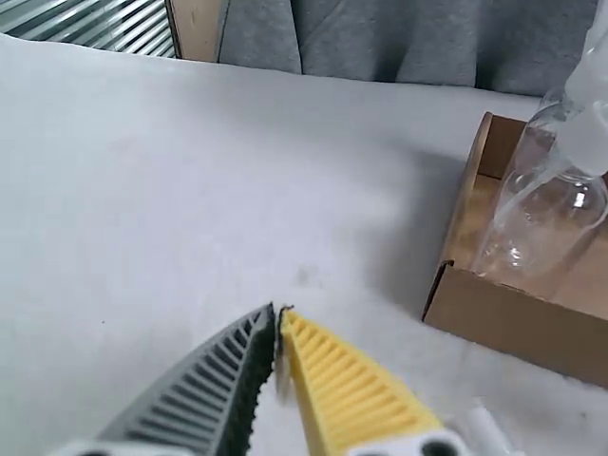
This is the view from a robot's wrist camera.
what is distance of pixel 535,171 to the camera
Reply in plain English.
Along the camera's viewing axis, pixel 535,171 is 19.5 cm out.
the camera and pixel 364,15 more than 18 cm apart? Reply YES or NO.
YES
Guess how far pixel 0,185 is from the lens. Reply in plain English.
In camera coordinates, pixel 0,185 has a depth of 31.5 cm.
